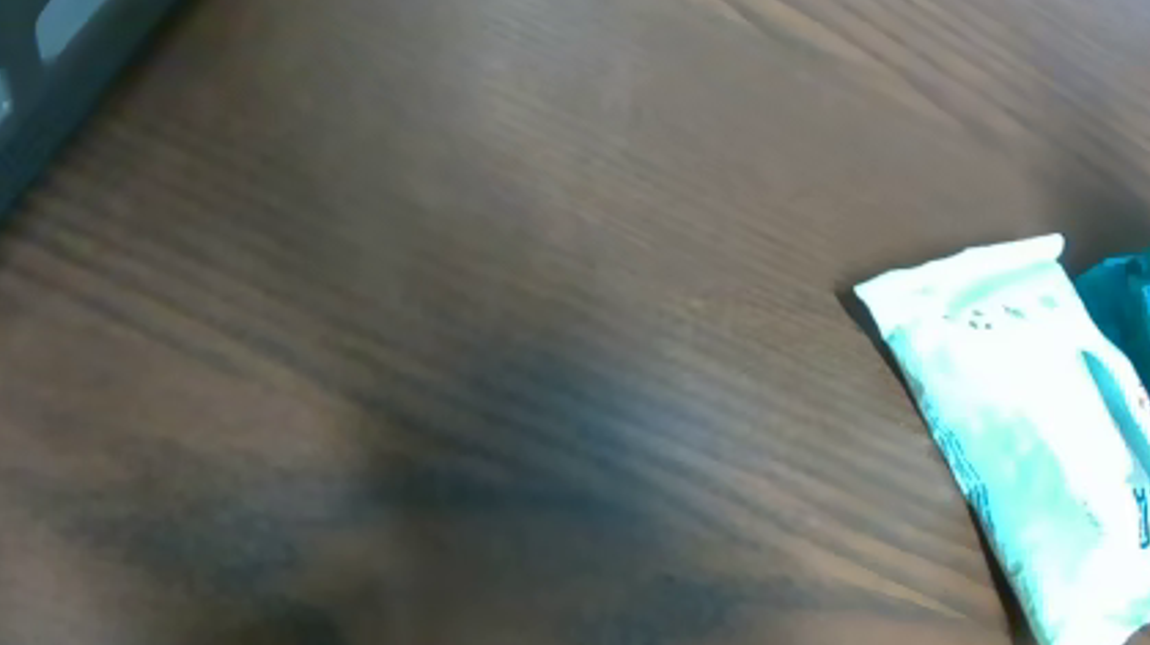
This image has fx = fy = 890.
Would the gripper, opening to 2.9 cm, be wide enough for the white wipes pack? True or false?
False
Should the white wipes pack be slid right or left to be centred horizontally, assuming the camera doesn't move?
left
